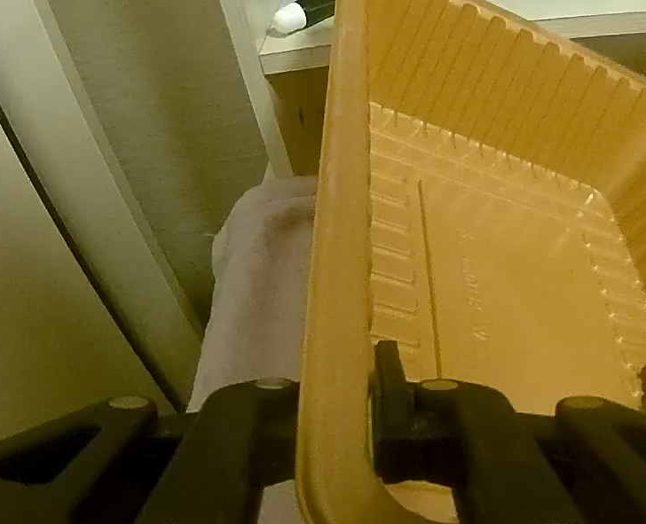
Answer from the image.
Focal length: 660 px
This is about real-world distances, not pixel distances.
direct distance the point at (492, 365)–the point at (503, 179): 12 cm
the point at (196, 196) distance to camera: 55 cm
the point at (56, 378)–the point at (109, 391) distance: 9 cm
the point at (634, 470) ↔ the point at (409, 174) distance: 21 cm
